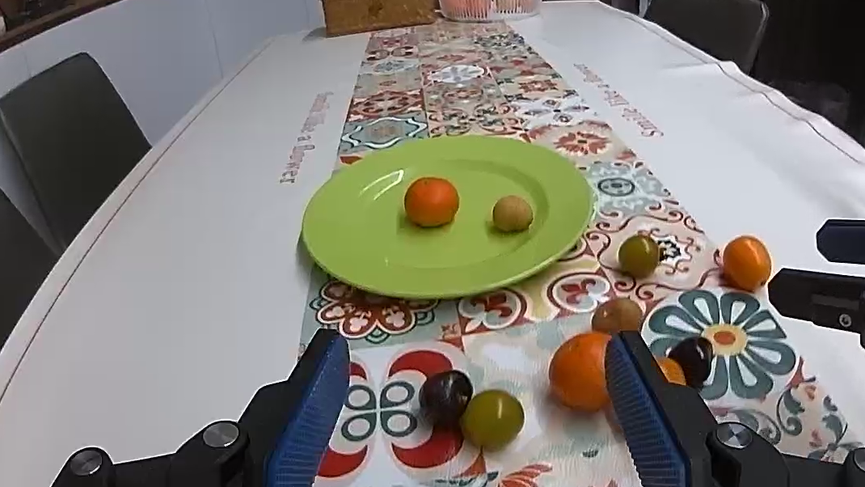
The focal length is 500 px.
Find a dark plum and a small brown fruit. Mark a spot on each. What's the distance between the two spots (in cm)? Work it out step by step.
Dark plum: at (445, 395), depth ≈ 22.4 cm
Small brown fruit: at (513, 213), depth ≈ 34.9 cm
Offset in the image plane ≈ 9.5 cm
Depth offset = 34.9 - 22.4 = 12.5 cm
Distance = √(offset in the image plane² + depth offset²) = √(9.5² + 12.5²) = 15.7 cm
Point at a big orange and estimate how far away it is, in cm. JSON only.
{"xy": [580, 370], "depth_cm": 22.1}
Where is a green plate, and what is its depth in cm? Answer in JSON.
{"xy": [370, 256], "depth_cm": 33.9}
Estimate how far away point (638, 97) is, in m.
0.595
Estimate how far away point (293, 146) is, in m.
0.539
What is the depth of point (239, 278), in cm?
34.4
